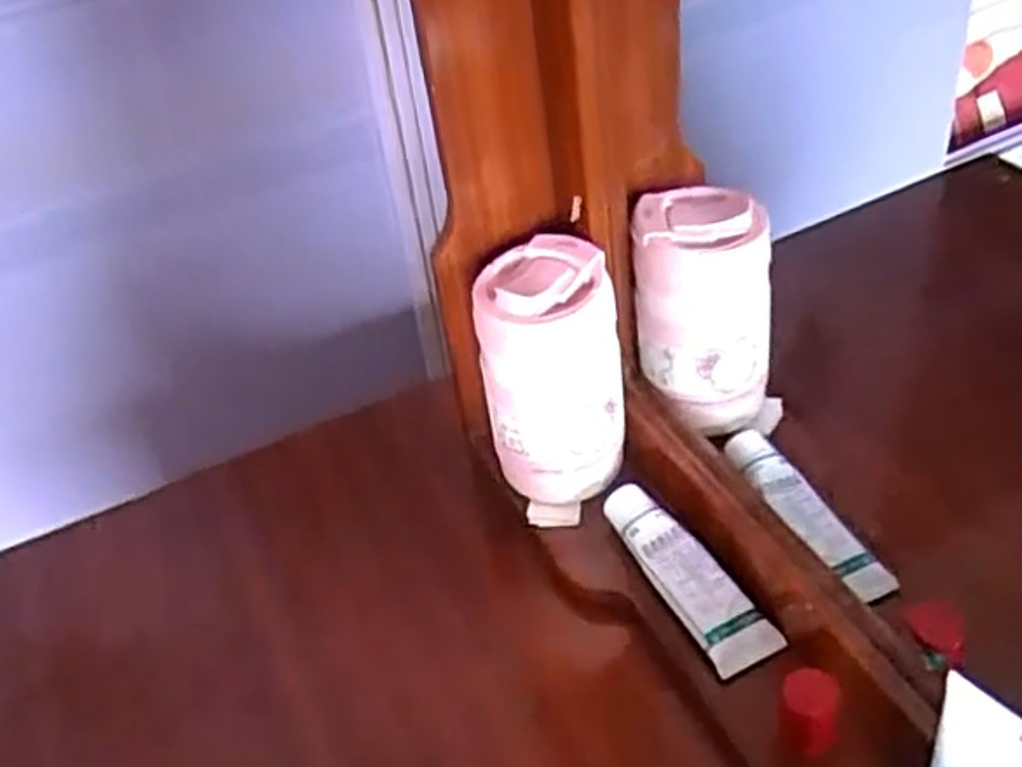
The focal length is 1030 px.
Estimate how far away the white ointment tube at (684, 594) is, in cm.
60.5
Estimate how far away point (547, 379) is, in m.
0.60
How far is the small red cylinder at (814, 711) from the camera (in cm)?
52.0
